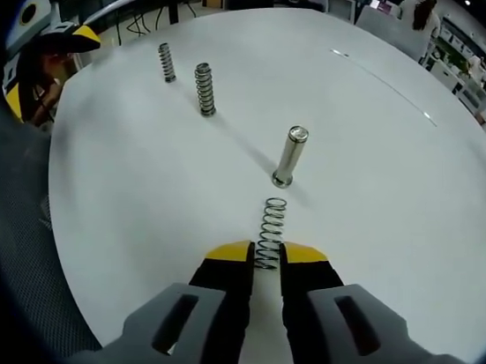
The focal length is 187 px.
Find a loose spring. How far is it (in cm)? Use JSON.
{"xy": [273, 227], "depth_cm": 13.4}
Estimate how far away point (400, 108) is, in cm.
25.9
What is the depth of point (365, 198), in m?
0.15
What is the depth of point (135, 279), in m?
0.10
